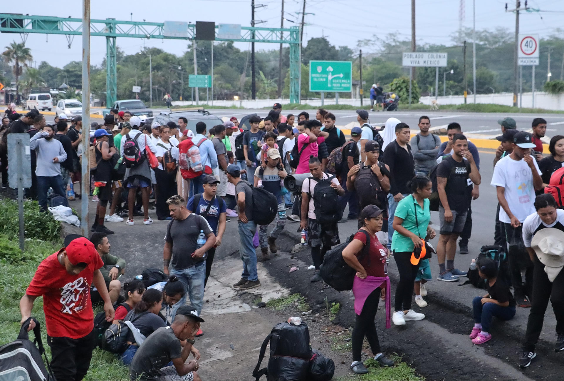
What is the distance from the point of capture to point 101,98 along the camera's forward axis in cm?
7519

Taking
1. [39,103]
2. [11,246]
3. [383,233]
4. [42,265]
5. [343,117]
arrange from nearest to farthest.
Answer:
[42,265], [383,233], [11,246], [343,117], [39,103]

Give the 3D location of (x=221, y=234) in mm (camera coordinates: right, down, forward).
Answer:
(-818, 585, 7746)

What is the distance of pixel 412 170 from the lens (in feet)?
27.1

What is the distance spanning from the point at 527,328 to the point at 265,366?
2956 mm

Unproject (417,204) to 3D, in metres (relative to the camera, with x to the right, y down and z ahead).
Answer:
(1.52, 0.15, 6.50)

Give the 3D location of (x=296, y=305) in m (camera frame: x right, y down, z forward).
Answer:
(0.21, 1.70, 8.52)

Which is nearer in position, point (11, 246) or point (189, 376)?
point (189, 376)

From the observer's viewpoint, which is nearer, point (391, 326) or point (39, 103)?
point (391, 326)

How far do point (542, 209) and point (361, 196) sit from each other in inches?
103

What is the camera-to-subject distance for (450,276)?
7.53 meters

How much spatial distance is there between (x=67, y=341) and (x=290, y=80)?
48.4m

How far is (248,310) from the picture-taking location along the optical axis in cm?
880

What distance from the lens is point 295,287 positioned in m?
8.92

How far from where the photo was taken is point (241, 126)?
53.7 ft

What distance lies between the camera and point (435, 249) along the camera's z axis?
9172 mm

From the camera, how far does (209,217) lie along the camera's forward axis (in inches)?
318

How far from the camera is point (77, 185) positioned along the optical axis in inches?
590

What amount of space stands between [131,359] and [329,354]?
2.30 meters

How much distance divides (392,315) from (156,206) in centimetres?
686

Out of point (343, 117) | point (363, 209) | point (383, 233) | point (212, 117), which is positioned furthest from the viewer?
point (343, 117)

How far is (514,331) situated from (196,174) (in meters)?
6.48

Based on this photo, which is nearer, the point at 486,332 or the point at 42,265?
the point at 42,265
